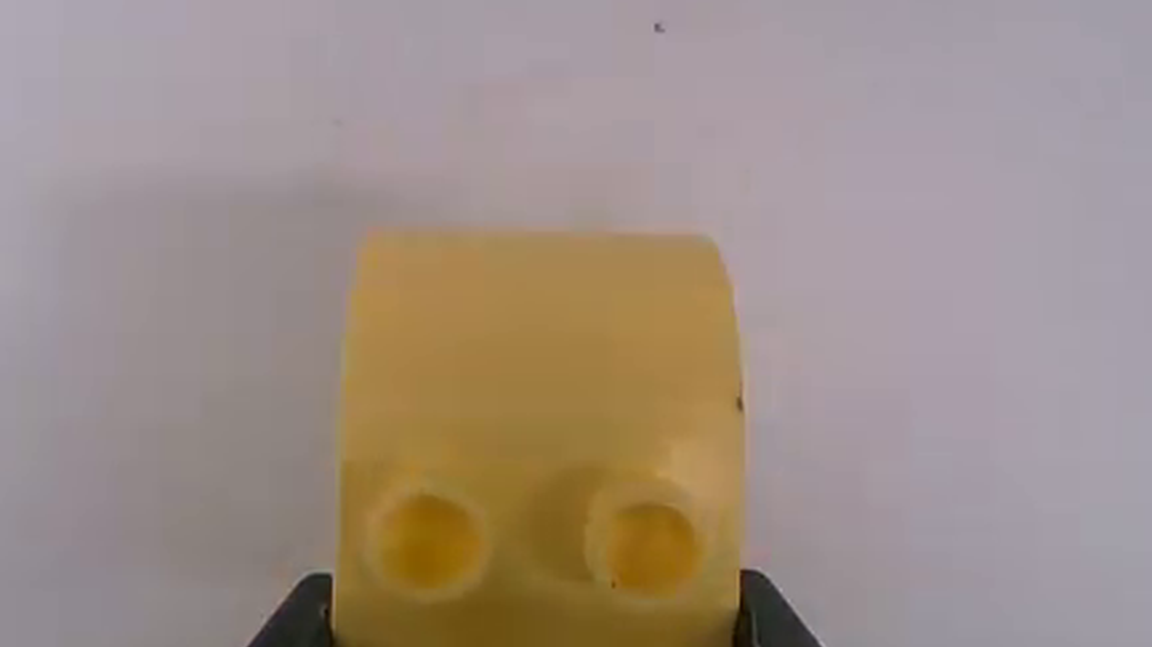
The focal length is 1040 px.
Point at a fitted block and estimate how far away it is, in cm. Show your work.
Pixel: (541, 432)
Endpoints: (341, 528), (737, 540)
Apparent span = sqrt((737 - 341)^2 + (540 - 528)^2) = 396 px
Actual span: about 3.1 cm
Depth = focal length * actual span / apparent span = 1040 * 3.1 / 396 = 8.1 cm
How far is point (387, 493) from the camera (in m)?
0.08
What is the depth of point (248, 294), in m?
0.13
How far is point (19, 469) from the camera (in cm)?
12.8
